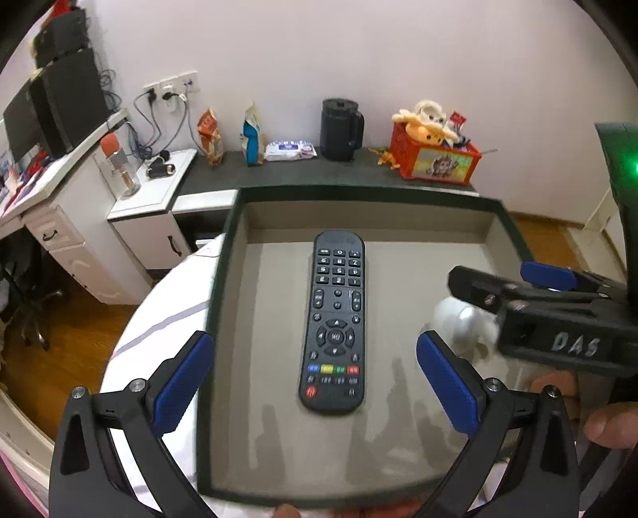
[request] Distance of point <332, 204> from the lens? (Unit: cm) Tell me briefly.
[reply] Point <332, 204> sits 22.2 centimeters from the camera.
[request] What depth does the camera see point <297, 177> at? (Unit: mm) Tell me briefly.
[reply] Looking through the camera, point <297, 177> is about 813 millimeters away.
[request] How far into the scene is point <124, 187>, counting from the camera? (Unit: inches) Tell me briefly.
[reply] In this image, the depth of point <124, 187> is roughly 27.4 inches.
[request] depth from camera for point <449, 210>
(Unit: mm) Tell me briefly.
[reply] Point <449, 210> lies at roughly 224 millimeters from the camera.
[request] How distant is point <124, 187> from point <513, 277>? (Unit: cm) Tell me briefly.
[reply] The vector from point <513, 277> to point <124, 187> has a length of 109.1 centimeters.
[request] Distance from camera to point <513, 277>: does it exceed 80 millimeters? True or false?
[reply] true
